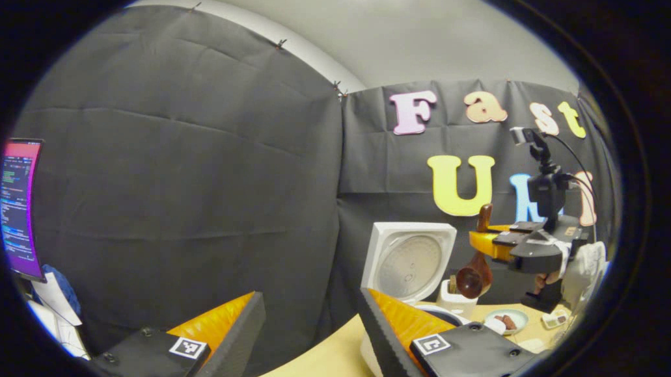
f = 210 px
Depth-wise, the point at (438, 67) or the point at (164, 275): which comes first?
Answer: point at (164, 275)
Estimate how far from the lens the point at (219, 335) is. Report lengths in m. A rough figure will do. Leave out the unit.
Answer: 0.07
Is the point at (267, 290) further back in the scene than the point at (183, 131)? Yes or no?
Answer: Yes
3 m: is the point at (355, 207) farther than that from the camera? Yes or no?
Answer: No
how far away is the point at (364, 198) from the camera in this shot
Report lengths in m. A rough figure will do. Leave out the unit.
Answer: 1.21
